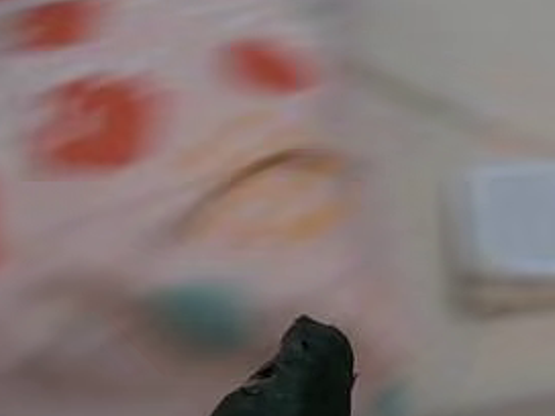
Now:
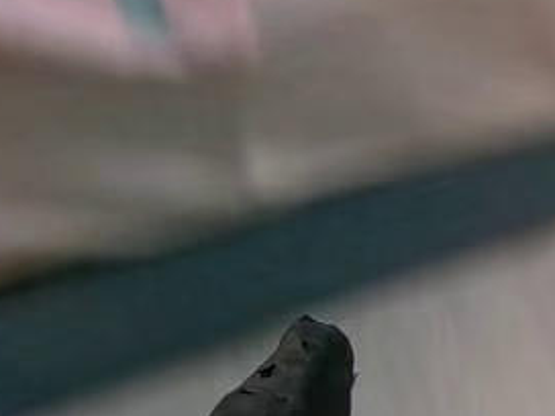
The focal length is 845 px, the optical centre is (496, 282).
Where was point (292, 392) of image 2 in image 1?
on the gripper
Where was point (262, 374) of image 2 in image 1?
on the gripper
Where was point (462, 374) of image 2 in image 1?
out of view
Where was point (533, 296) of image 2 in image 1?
out of view
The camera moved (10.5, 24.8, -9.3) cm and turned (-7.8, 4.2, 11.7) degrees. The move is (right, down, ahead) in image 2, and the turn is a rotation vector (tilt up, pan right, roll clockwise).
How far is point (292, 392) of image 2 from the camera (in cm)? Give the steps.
Match in image 1: it moves with the camera, so can't triangulate
Depth ≈ 8.8 cm
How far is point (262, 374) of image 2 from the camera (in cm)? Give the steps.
Match in image 1: it moves with the camera, so can't triangulate
Depth ≈ 9.2 cm
